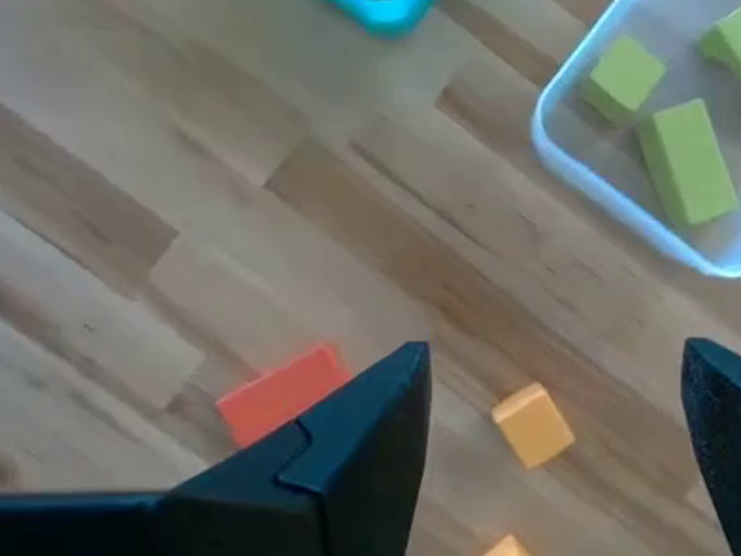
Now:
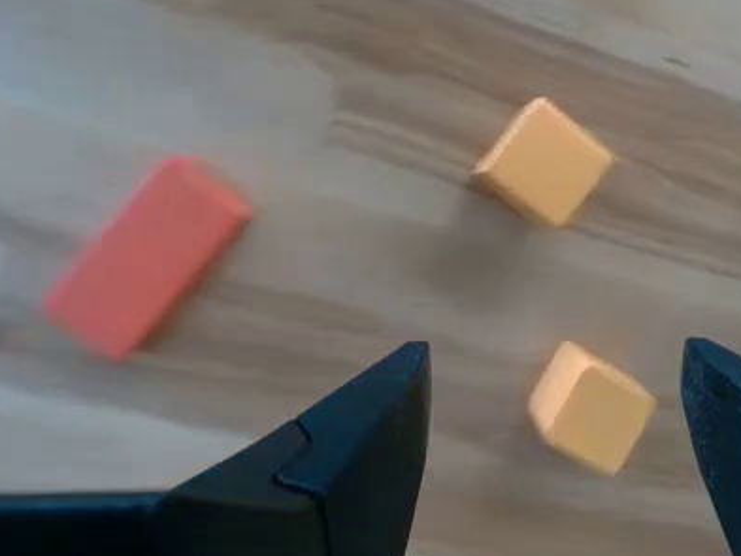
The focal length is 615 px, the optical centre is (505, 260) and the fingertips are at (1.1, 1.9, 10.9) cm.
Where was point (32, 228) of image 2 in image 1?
[229, 353]
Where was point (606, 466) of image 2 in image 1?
out of view
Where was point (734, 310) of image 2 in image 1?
[628, 555]
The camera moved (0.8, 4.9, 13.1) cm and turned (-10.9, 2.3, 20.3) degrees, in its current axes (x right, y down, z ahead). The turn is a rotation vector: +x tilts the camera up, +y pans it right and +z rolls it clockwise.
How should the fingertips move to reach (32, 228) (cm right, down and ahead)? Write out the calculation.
Match in image 1: (229, 353)
Lens distortion: small
Corrected for the turn = (229, 353) rotated by (10.9, -2.3, -20.3) degrees = (236, 332)
Disparity in x = 236 - 32 = 204 px
Pixels from centre = 236 - 505 = -269 px
Depth = (focal length · move right - pixels from centre · move ahead) / disparity = (615 · 0.8 - (-269) · 13.1) / 204 = (492 - (-3523.9)) / 204 = 4015.9 / 204 = 19.7 cm
Right of the camera ≈ -15.4 cm
Down from the camera ≈ -1.0 cm
Offset = (right, down, depth) - fingertips = (-15.4, -1.0, 19.7) - (1.1, 1.9, 10.9) = (-16.5, -2.9, 8.8) cm
Between the fingers? no
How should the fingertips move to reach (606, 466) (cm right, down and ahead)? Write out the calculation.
Match in image 1: out of view, so can't triangulate
Depth by eye ≈ 20.6 cm
Right of the camera = (x - centre x) · depth / focal length = (606 - 505) · 20.6 / 615 = 3.4 cm
Down from the camera = (y - centre y) · depth / focal length = (466 - 260) · 20.6 / 615 = 6.9 cm
Offset = (right, down, depth) - fingertips = (3.4, 6.9, 20.6) - (1.1, 1.9, 10.9) = (2.3, 5.0, 9.7) cm
Between the fingers? no
